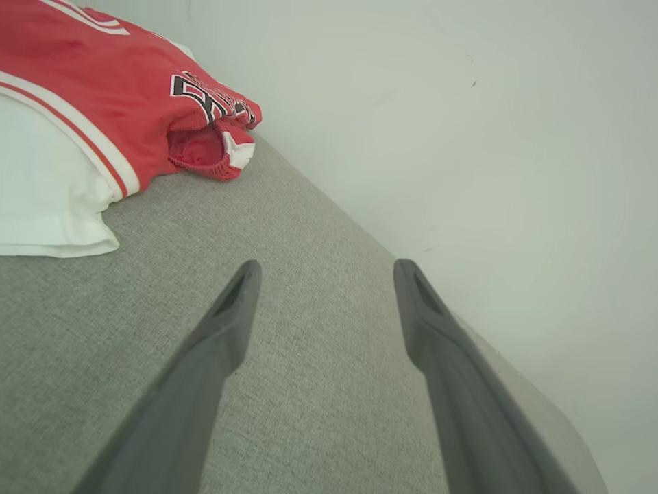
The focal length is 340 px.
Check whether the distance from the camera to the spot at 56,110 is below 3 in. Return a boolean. False
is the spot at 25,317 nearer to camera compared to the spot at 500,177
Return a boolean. True
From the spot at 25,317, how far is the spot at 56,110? About 5.0 in.
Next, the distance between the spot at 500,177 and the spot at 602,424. Straight line: 31.2 in.
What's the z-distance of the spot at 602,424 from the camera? I'd estimate 33.6 in.
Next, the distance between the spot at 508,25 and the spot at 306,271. It comes to 19.5 in.
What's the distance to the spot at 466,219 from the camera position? 25.2 in or so.
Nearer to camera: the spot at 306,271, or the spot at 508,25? The spot at 306,271 is in front.
